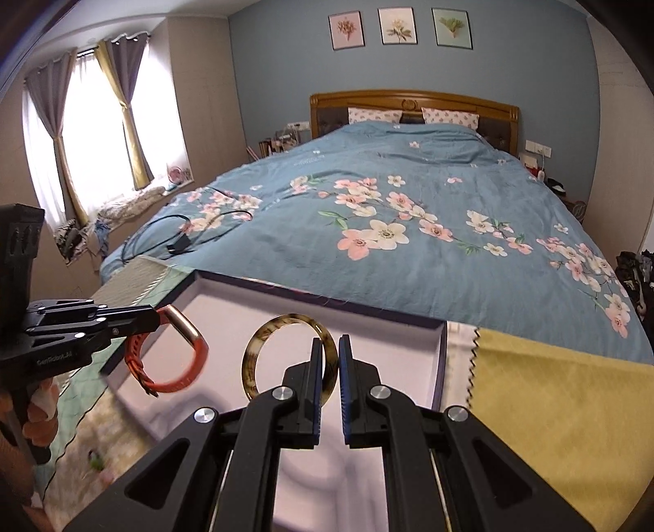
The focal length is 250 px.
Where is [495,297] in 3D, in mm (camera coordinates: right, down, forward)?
(271, 23, 342)

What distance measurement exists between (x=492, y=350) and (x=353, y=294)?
0.812 feet

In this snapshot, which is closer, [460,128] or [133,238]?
[133,238]

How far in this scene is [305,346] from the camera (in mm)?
227

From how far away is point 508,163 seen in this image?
3.583 feet

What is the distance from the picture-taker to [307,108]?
197.9cm

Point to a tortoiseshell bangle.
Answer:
(290, 359)

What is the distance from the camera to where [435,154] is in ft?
3.874

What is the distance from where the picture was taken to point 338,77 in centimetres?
167.5

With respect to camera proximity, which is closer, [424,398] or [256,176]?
[424,398]

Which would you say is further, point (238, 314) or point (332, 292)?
point (332, 292)

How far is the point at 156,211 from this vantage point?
1.776 m

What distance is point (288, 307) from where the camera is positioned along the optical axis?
25.6cm

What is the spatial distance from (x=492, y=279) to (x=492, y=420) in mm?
307

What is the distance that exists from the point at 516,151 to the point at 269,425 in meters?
2.231

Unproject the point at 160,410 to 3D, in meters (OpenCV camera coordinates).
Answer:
(-0.158, 0.119, 0.175)

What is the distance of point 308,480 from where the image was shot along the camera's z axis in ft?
0.441

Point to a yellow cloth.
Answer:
(563, 409)

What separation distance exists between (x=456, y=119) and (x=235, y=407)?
6.485 feet
